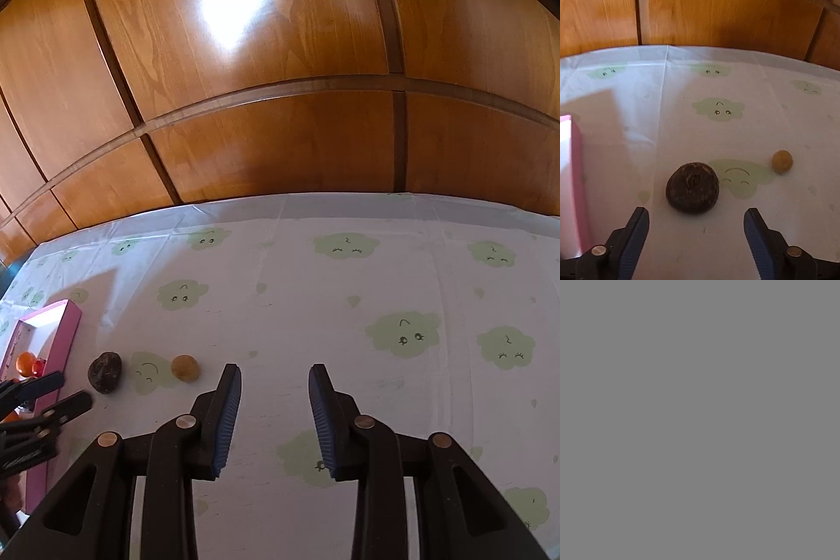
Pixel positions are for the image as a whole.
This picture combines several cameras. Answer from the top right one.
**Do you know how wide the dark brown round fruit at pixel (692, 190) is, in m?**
0.042

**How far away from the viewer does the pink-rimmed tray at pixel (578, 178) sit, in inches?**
6.1

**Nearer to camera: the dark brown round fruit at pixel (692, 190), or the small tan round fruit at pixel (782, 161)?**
dark brown round fruit

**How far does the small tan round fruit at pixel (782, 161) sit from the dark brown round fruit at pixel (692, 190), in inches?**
3.8

